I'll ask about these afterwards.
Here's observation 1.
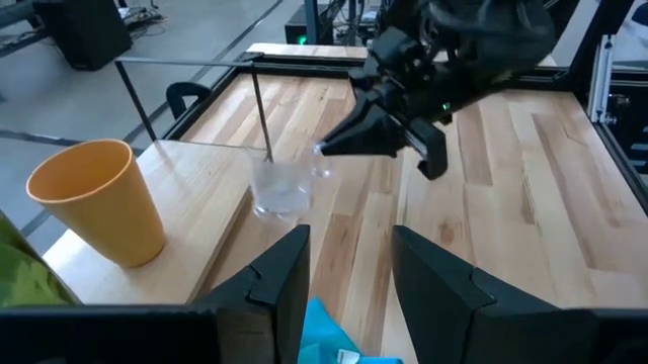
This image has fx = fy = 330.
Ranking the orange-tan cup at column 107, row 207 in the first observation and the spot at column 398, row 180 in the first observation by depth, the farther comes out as the spot at column 398, row 180 in the first observation.
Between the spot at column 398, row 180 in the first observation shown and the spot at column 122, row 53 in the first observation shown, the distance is 373.1 centimetres.
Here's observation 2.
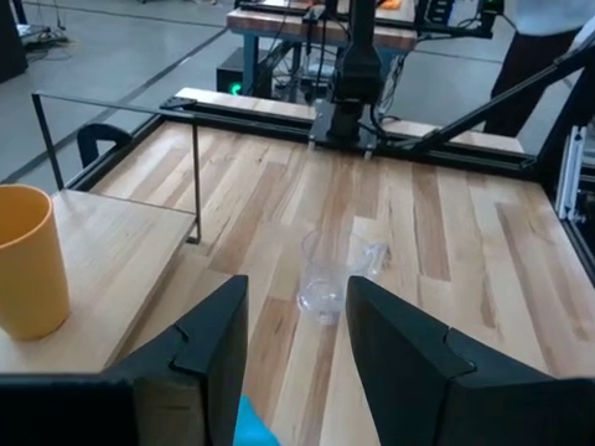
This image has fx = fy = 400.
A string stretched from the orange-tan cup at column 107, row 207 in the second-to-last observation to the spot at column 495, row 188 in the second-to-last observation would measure 48.8 centimetres.
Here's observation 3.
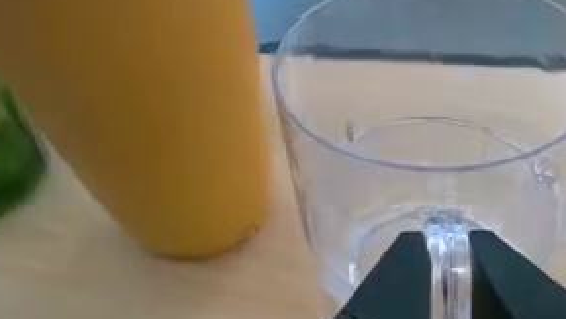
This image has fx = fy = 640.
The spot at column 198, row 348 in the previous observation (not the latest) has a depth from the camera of 6.5 centimetres.
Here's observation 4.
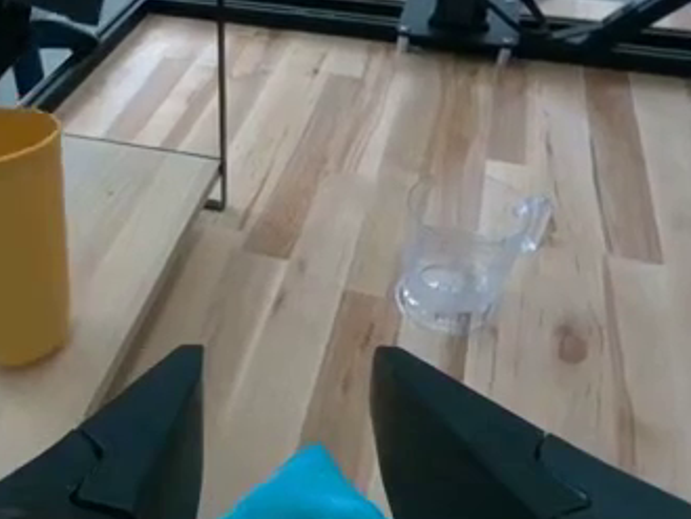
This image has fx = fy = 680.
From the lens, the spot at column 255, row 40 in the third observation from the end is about 178.2 centimetres away.
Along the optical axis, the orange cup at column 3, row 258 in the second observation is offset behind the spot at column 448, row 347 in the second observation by 20.3 centimetres.
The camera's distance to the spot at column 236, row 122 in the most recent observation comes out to 65.0 centimetres.
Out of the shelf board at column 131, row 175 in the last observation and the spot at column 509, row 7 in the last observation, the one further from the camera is the spot at column 509, row 7 in the last observation.
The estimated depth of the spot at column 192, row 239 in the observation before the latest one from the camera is 24.1 centimetres.
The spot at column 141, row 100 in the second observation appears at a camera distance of 301.1 centimetres.
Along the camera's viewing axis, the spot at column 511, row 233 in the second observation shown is 64.4 centimetres out.
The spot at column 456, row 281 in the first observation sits 6.8 centimetres from the camera.
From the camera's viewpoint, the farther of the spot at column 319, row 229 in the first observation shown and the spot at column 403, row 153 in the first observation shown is the spot at column 403, row 153 in the first observation shown.
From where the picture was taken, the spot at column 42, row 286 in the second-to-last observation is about 25.7 centimetres away.
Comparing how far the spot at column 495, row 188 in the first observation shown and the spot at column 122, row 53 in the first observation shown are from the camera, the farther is the spot at column 122, row 53 in the first observation shown.
